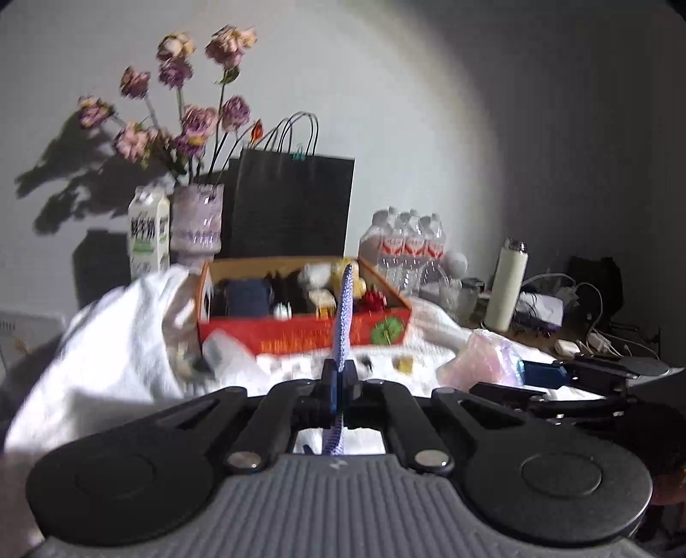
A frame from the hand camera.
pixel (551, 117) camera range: 824 mm
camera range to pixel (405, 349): 508 mm
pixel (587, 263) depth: 1043 mm
